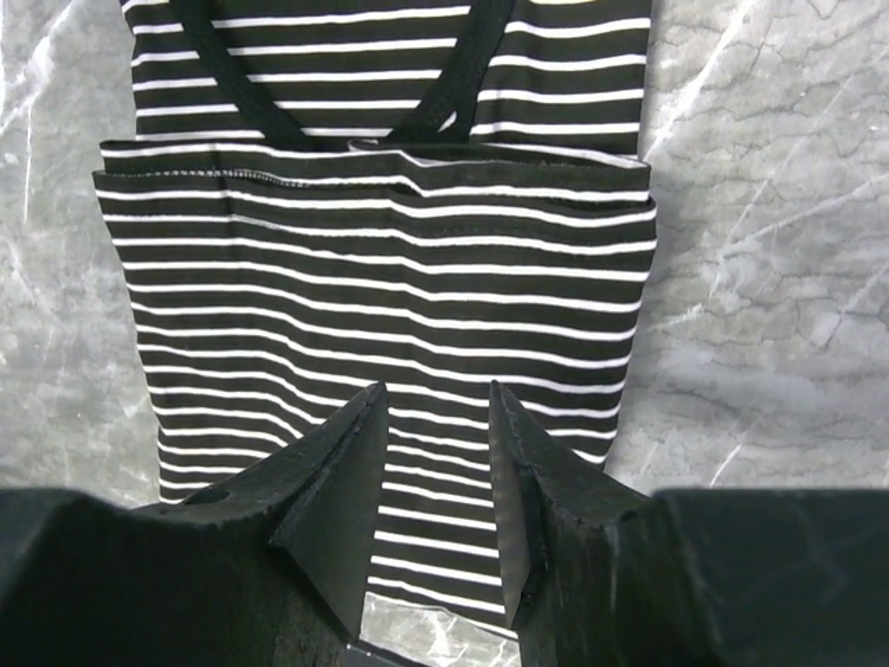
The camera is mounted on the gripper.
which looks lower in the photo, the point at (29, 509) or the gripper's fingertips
the point at (29, 509)
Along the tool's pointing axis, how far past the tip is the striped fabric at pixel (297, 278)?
7.3 cm
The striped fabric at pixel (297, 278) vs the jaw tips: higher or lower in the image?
higher
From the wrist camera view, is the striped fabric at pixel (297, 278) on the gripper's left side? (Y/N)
Y
